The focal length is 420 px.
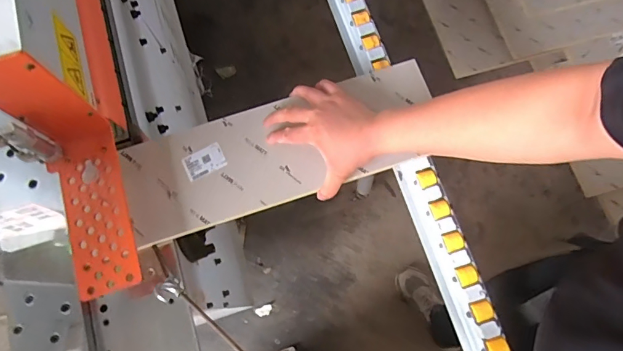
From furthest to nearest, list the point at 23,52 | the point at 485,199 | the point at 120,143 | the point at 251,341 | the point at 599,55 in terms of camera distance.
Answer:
1. the point at 485,199
2. the point at 251,341
3. the point at 599,55
4. the point at 120,143
5. the point at 23,52

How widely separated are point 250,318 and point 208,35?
3.655ft

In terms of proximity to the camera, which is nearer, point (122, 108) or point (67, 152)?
point (67, 152)

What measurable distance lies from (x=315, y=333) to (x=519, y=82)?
3.925ft

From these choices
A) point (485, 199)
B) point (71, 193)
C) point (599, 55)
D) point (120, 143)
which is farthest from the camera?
point (485, 199)

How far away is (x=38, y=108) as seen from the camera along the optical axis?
51.0 cm

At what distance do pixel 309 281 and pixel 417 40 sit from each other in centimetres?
118.4

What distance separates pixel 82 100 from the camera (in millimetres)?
526

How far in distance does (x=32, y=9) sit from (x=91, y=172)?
209mm

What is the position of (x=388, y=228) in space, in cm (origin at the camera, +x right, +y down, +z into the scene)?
(28.2, 19.5, 153.9)

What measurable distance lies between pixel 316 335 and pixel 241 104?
0.930 metres

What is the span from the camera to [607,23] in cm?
123.8

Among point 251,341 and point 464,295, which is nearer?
point 464,295

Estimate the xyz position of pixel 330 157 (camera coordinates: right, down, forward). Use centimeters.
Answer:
(2.6, -2.4, 56.8)

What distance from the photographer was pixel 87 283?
0.535 metres

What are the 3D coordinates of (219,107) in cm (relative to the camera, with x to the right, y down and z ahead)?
(-36.6, -27.0, 167.4)

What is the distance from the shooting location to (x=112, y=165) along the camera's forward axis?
1.873 ft

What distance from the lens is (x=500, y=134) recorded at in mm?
461

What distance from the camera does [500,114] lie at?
1.470 feet

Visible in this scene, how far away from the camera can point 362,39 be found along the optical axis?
0.715 m

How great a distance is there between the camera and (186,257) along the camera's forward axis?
2.347 ft

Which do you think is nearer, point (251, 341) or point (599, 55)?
point (599, 55)

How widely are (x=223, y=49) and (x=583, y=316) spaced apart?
5.374 ft
